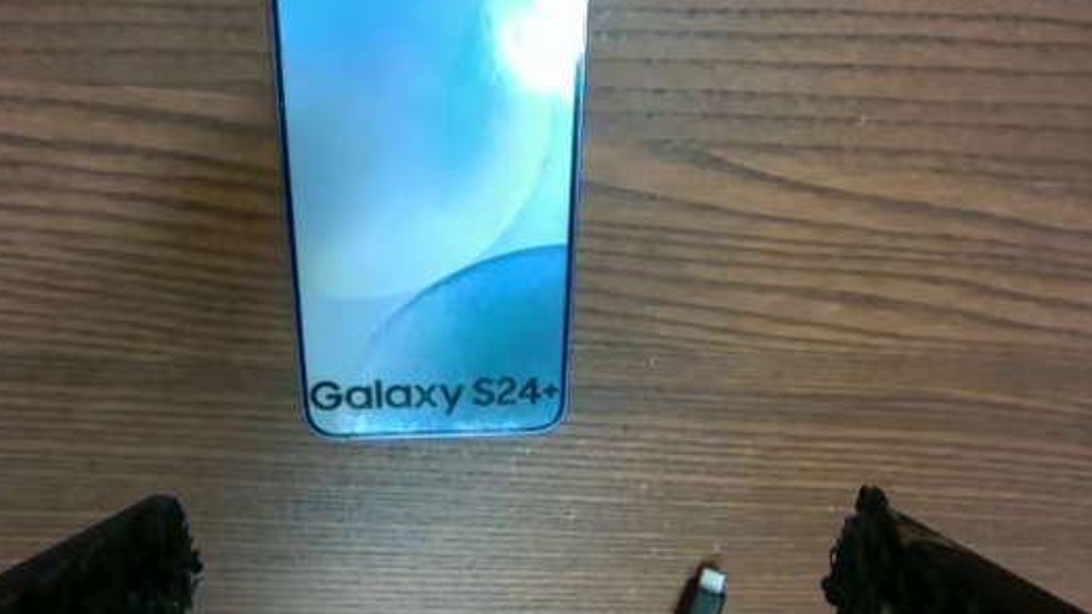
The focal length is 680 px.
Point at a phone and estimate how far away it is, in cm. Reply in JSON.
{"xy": [426, 5], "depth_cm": 16.4}
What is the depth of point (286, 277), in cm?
18.6
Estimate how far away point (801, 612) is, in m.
0.249
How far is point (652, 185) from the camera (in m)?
0.191
